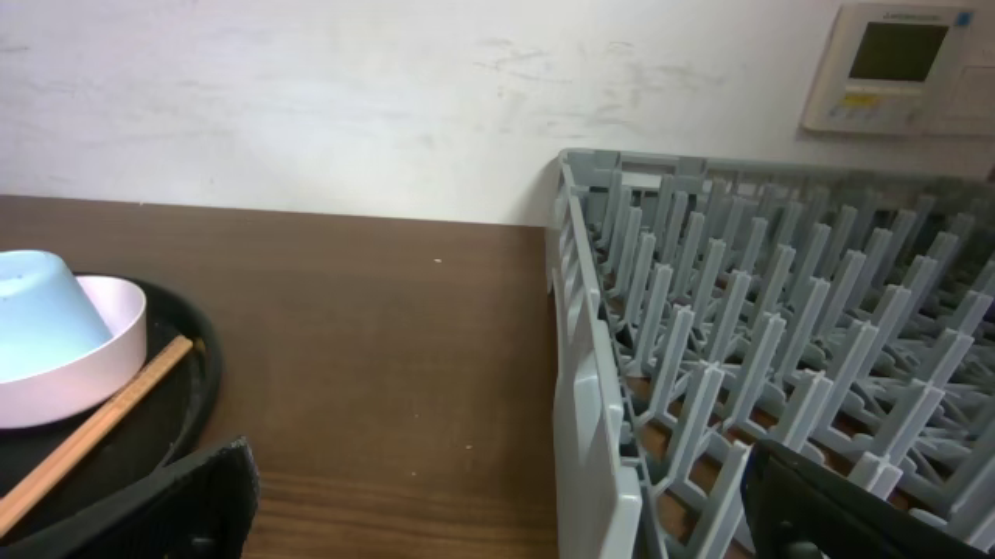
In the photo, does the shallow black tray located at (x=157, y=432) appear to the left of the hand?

Yes.

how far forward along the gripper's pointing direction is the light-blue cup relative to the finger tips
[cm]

19

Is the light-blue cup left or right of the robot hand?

left

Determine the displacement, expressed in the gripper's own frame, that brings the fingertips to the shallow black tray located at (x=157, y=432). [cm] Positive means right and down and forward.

(-21, 14, 17)

